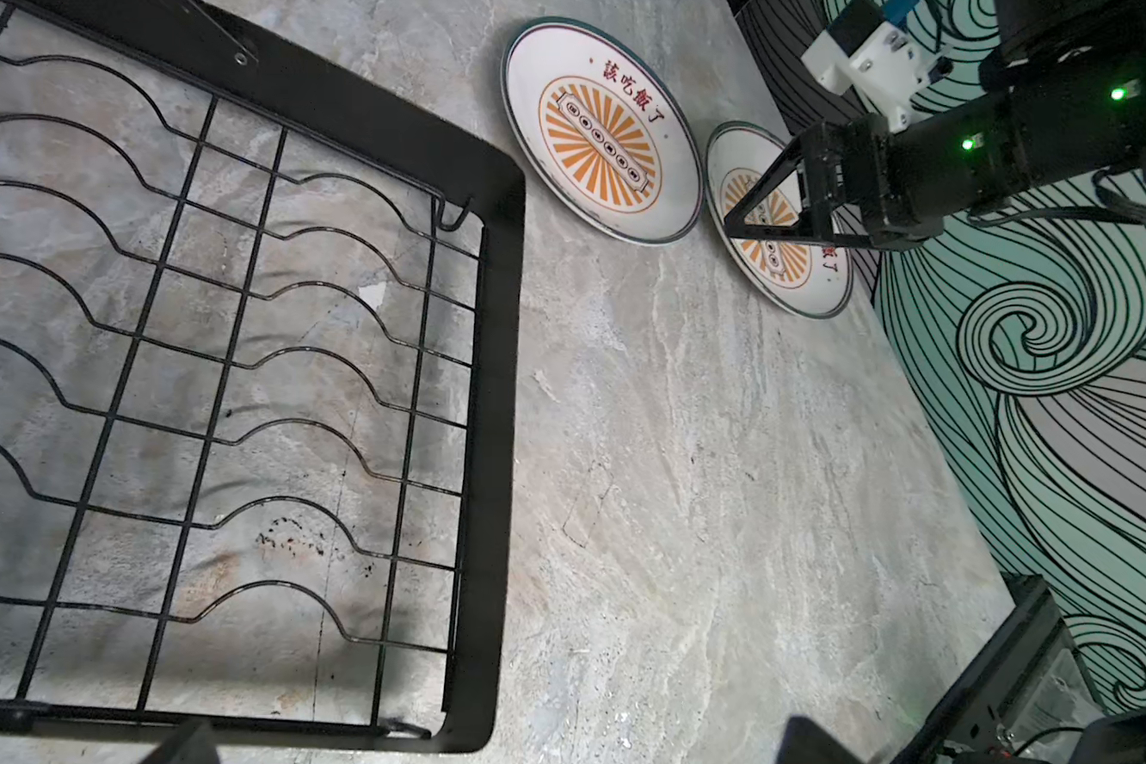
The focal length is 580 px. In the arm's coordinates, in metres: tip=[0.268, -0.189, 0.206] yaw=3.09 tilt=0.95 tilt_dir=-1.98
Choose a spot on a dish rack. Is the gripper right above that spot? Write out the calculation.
Dish rack: pixel (104, 298)
Going straight down, the gripper lands at: (295, 703)
Gap right in the picture ≈ -0.105 m
Gap up in the picture ≈ 0.157 m
Picture right, in the arm's axes = (cos(yaw), sin(yaw)) = (cos(3.09), sin(3.09)) = (-0.999, 0.052)
Picture up, in the arm's axes = (-sin(yaw), cos(yaw)) = (-0.052, -0.999)
Move = gap right × picture right + gap up × picture up = -0.105 × (-0.999, 0.052) + 0.157 × (-0.052, -0.999) = (0.097, -0.162) m
Target = tip + move = (0.268, -0.189) + (0.097, -0.162) = (0.365, -0.351) m
Length of the move = √(0.097² + (-0.162)²) = 0.189 m
Lined up (within 0.02 m)? 0.189 ≥ 0.02, so no
